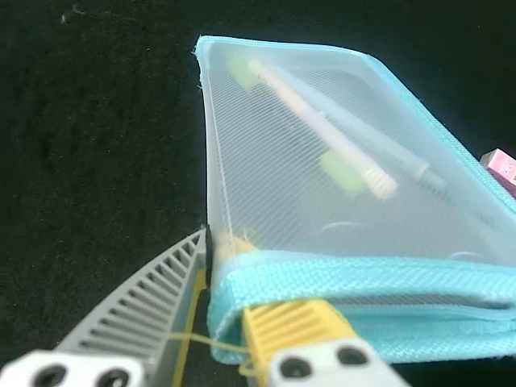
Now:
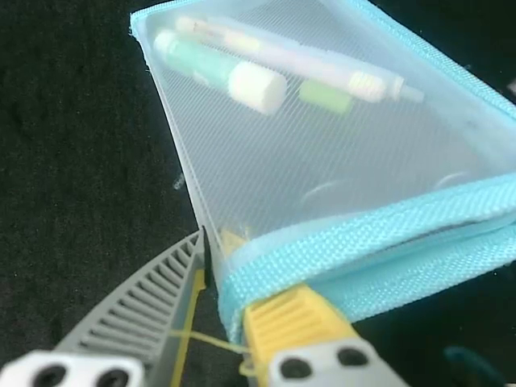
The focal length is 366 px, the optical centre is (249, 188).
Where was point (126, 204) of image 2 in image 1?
[136, 249]
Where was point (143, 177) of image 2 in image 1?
[160, 224]
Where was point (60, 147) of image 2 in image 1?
[81, 181]
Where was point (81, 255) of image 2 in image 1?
[74, 301]
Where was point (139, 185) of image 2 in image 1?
[155, 231]
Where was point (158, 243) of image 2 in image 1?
hidden
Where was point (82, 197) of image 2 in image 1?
[91, 236]
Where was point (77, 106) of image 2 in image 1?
[109, 145]
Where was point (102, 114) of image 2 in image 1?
[132, 156]
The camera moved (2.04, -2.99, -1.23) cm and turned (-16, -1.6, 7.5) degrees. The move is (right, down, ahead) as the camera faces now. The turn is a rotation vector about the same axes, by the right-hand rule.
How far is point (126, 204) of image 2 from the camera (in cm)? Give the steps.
In image 1: (136, 249)
Lens distortion: small
With the camera's turn undone = (136, 249) rotated by (16, 1.6, -7.5) degrees = (151, 160)
Shift in y = 160 - 204 = -44 px
Pixels from centre = 160 - 188 = -28 px
Depth = (focal length × move down - pixels from centre × move ahead) / shift = (366 × (-2.99) - (-28) × (-1.23)) / (-44) = (-1094.34 - 34.44) / (-44) = -1128.78 / (-44) = 25.7 cm
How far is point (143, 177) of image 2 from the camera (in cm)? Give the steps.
In image 1: (160, 224)
Lens distortion: small
With the camera's turn undone = (160, 224) rotated by (16, 1.6, -7.5) degrees = (169, 132)
Shift in y = 132 - 177 = -45 px
Pixels from centre = 132 - 188 = -56 px
Depth = (focal length × move down - pixels from centre × move ahead) / shift = (366 × (-2.99) - (-56) × (-1.23)) / (-45) = (-1094.34 - 68.88) / (-45) = -1163.22 / (-45) = 25.8 cm
